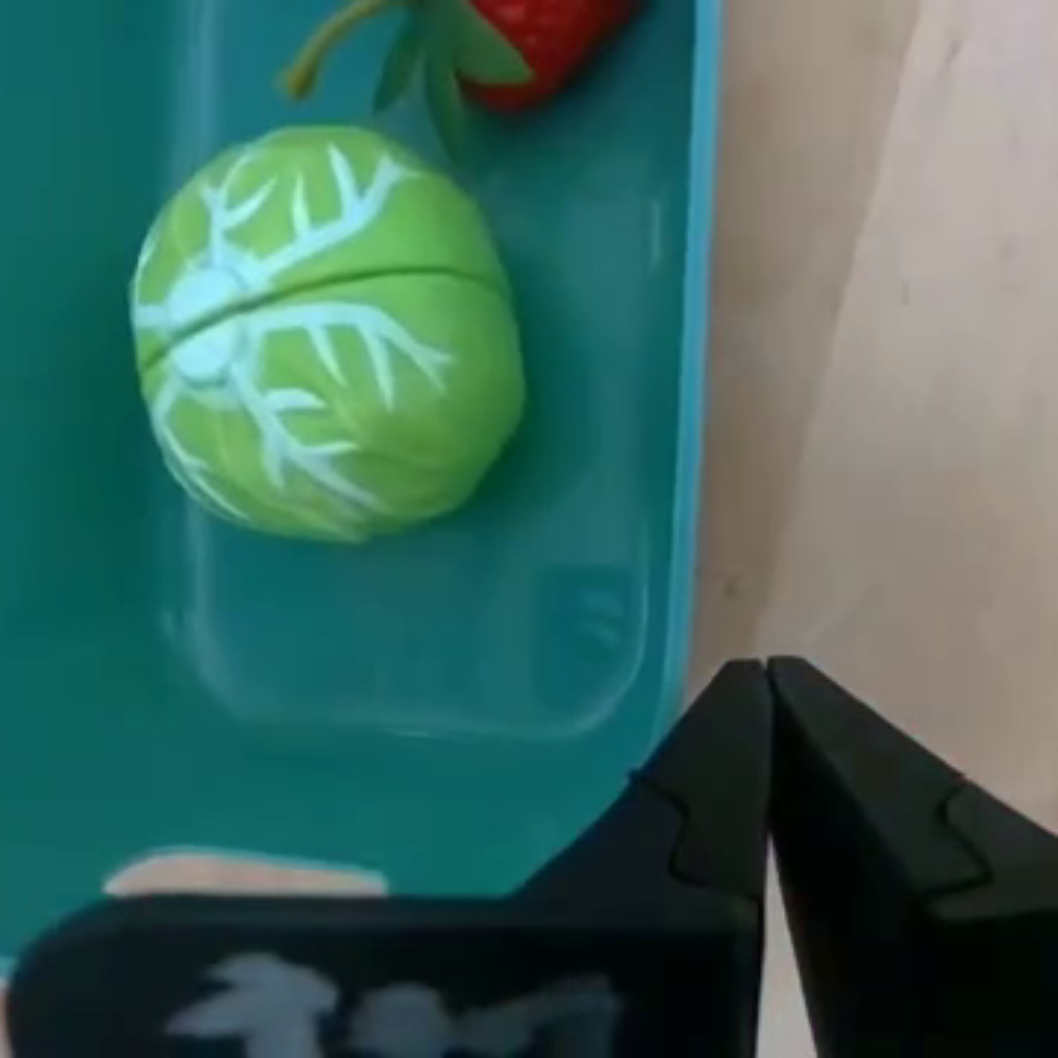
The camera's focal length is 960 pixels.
Query: Versus the red toy strawberry at (498, 48), is the light green round toy further right or further left in the image?
Result: Left
Query: Which way, up or down in the image, would the light green round toy have to slide to end up at the red toy strawberry at (498, 48)?
Result: Up
Query: Is the light green round toy thinner than 75 millimeters in width? (Y/N)
Result: Y
